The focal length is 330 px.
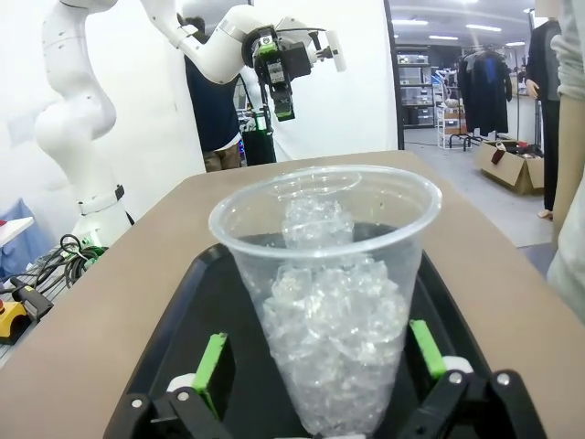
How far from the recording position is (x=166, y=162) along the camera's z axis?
176.3 centimetres

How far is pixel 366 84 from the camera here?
2.069 meters

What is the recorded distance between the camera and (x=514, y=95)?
10.847ft

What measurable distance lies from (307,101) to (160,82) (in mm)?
1004

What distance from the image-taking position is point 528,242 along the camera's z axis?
1810 millimetres

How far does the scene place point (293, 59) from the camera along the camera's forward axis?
48.0cm

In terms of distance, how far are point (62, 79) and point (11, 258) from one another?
5.517 ft

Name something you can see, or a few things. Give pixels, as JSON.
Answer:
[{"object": "clear iced cup", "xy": [334, 303]}]

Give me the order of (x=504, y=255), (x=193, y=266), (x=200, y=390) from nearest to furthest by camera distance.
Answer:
(x=200, y=390) → (x=504, y=255) → (x=193, y=266)

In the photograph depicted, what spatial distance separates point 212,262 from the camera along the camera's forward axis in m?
0.390

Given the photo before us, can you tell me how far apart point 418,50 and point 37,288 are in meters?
5.787

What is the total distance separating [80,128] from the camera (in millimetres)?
594

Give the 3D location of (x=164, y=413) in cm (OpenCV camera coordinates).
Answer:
(-3.5, 5.3, 8.3)

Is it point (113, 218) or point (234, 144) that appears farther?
point (234, 144)

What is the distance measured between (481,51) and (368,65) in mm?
2259

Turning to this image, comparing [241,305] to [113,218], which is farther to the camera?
[113,218]

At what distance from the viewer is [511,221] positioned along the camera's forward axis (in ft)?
6.852

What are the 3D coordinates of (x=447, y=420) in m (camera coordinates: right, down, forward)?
(0.045, 0.053, 0.074)
